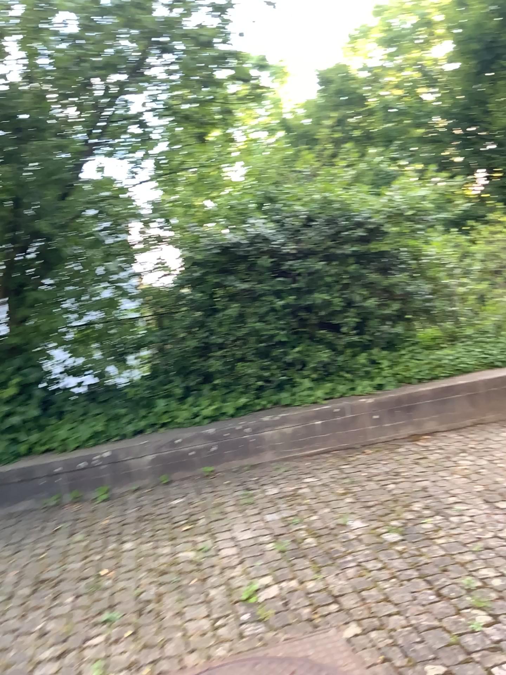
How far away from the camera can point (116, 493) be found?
412 cm

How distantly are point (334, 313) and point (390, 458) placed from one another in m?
1.33

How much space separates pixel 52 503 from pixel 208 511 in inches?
48.1

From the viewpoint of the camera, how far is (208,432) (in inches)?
176

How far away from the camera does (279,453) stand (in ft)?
14.6

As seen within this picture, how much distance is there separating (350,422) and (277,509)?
4.64ft

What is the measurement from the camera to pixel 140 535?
336 cm

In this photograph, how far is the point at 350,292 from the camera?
485 centimetres

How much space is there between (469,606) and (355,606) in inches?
17.3

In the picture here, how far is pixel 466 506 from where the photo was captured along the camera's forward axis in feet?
10.2

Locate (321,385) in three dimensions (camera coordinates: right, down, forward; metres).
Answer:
(0.61, 0.48, 4.93)

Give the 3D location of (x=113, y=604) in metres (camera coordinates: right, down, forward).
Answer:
(-0.65, 1.27, 2.61)

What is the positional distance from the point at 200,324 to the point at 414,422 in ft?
6.41

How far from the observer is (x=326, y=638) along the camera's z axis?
213 centimetres

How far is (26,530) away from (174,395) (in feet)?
5.16

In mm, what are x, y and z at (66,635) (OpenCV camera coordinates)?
(-795, 1305, 2396)

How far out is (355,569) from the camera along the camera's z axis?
2590mm

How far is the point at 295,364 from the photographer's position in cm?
484
